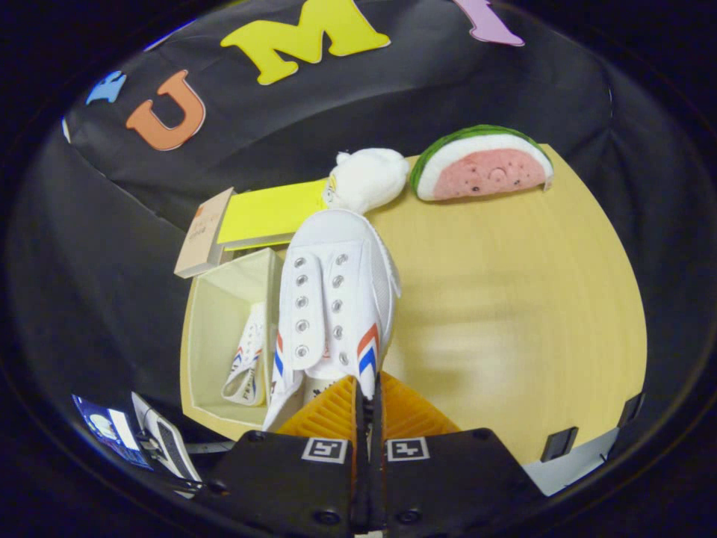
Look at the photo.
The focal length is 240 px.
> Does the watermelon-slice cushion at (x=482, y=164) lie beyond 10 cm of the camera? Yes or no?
yes
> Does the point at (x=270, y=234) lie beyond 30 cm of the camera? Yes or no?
yes
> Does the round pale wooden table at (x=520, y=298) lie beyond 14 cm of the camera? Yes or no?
yes
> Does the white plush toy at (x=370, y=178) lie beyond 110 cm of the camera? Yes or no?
no
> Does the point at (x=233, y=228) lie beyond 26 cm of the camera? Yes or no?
yes
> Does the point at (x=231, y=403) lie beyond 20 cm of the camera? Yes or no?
yes
